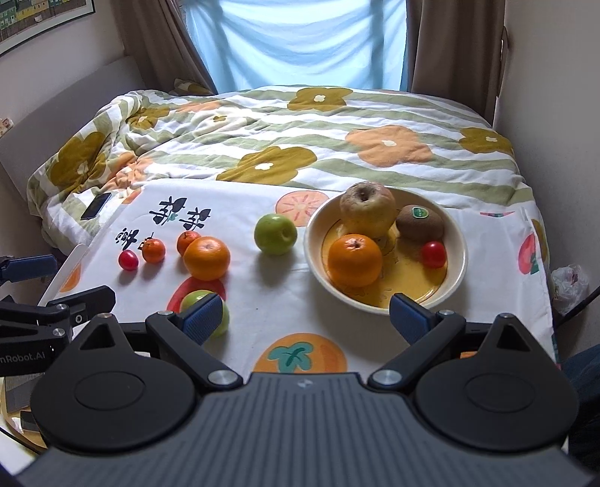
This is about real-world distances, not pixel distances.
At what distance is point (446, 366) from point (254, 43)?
178.5cm

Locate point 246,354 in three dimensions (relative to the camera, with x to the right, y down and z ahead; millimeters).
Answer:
(-61, 132, 273)

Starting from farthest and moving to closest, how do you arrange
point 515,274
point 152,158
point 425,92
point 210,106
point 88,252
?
point 425,92
point 210,106
point 152,158
point 88,252
point 515,274

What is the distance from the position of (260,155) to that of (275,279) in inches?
25.12

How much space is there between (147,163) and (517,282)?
46.85 inches

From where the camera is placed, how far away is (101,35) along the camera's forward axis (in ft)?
3.46

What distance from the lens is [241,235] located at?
15.54 inches

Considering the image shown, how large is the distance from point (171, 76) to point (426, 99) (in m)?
1.59

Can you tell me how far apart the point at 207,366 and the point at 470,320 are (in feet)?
1.01

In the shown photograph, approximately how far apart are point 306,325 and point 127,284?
26.9 centimetres

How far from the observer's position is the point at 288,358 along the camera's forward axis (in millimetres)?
267

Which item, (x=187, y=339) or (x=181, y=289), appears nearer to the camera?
(x=187, y=339)

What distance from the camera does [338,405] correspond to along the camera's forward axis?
48 millimetres

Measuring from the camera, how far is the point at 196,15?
126.3 cm

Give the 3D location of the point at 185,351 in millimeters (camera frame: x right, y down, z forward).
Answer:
(-32, 33, 66)

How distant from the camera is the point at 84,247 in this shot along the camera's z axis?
0.37 m

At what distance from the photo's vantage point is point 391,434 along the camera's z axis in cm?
3.9

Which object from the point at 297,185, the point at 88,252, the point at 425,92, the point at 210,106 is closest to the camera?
the point at 88,252

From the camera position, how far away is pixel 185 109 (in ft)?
3.83

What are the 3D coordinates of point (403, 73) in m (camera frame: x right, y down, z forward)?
(0.559, -0.871, 1.315)

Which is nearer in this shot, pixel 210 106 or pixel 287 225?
pixel 287 225

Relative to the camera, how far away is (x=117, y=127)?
0.95 metres

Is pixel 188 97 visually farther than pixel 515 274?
Yes
